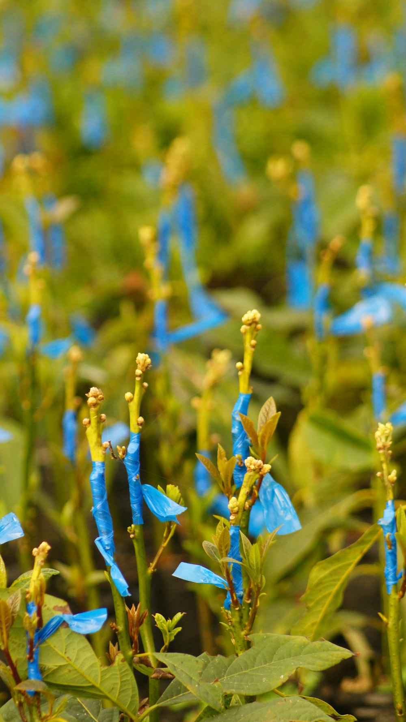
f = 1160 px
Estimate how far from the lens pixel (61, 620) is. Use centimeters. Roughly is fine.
63 cm.
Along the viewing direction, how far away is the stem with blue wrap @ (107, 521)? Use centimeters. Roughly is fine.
63 cm.
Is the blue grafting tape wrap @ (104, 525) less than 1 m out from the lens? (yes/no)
Yes.
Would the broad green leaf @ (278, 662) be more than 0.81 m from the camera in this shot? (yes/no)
No.
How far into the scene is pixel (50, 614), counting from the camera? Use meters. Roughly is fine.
0.63 m.
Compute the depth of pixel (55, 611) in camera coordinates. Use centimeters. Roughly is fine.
63 cm.
